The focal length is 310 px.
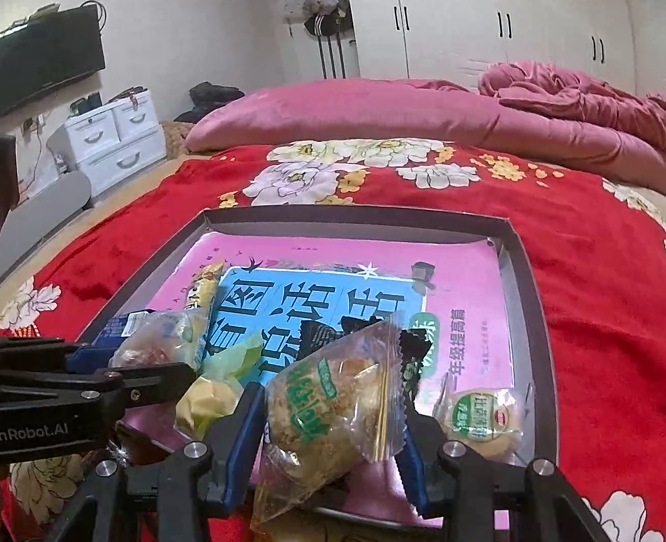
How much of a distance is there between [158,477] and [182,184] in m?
0.542

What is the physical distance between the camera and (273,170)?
44.4cm

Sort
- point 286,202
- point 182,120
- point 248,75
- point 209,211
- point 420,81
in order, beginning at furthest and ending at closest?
point 248,75
point 182,120
point 420,81
point 286,202
point 209,211

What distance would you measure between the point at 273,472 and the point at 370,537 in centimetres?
5.4

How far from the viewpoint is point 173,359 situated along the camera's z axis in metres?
0.143

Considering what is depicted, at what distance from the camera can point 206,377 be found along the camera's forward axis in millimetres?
140

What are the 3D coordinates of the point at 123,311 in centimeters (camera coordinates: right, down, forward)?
(-17.8, 2.9, 22.1)

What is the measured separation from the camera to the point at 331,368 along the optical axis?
97mm

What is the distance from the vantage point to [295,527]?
4.00 inches

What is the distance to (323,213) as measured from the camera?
28.6cm

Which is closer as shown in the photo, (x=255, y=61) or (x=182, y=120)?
(x=182, y=120)

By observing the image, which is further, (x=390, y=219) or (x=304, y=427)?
(x=390, y=219)

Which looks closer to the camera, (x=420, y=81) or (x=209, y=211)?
(x=209, y=211)

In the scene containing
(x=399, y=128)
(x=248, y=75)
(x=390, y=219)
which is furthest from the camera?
(x=248, y=75)

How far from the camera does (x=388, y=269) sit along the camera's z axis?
23.9 cm

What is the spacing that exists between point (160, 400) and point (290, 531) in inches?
3.31

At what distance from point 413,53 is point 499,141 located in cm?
213.5

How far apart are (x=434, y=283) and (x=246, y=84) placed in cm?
291.9

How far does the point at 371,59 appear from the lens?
84.32 inches

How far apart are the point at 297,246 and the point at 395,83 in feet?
2.082

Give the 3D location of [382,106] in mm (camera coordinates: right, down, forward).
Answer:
(102, -342, 574)

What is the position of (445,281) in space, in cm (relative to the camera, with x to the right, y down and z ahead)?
(8.3, 0.7, 21.8)

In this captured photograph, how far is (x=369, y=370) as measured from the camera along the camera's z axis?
0.095 m
